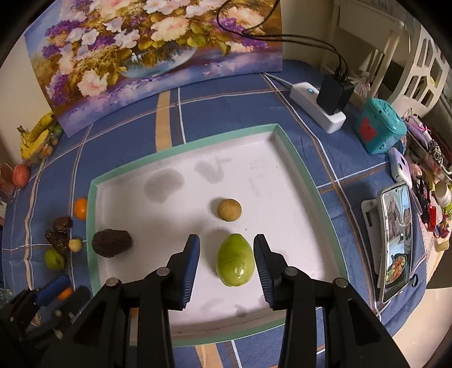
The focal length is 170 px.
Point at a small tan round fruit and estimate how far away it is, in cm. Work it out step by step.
Location: (228, 210)
Edges: (217, 210), (241, 210)
Apparent span = 241 − 217 = 24 px
True span ≈ 2.7 cm
Distance = focal length × true span ÷ apparent span = 170 × 2.7 ÷ 24 = 19.1 cm
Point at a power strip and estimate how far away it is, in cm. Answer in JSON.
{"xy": [303, 92], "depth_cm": 25.8}
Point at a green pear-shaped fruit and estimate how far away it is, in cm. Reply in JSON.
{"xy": [234, 258], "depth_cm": 15.0}
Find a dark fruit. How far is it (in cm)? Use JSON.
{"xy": [109, 243], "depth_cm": 17.0}
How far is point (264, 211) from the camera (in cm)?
20.2
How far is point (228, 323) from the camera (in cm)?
15.4
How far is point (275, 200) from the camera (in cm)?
20.7
